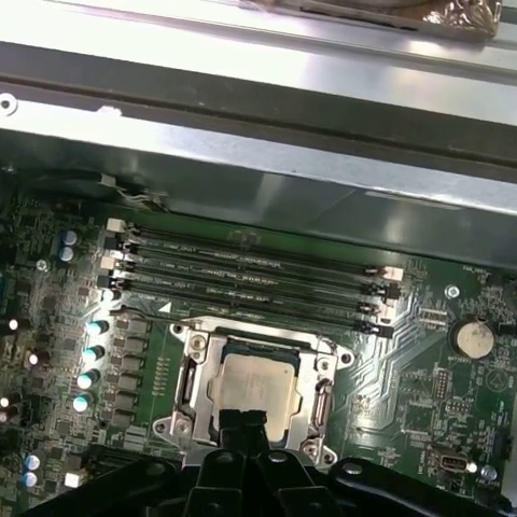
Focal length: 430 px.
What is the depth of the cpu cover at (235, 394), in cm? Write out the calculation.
Actual span: about 8.4 cm
Edges: (177, 385), (330, 411)
Apparent span = sqrt((330 - 177)^2 + (411 - 385)^2) = 155 px
Depth = focal length * actual span / apparent span = 430 * 8.4 / 155 = 23.3 cm
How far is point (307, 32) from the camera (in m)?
0.267
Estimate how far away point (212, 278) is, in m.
0.237
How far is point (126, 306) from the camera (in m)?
0.238
